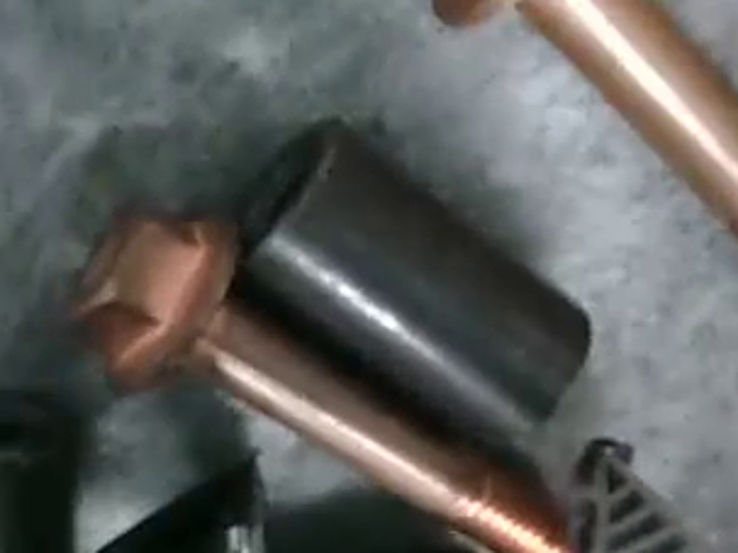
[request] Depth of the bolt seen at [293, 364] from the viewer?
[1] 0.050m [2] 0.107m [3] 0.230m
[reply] 2
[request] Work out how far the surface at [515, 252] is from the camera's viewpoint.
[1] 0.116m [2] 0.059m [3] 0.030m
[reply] 1
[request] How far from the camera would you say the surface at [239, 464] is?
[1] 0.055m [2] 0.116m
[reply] 2
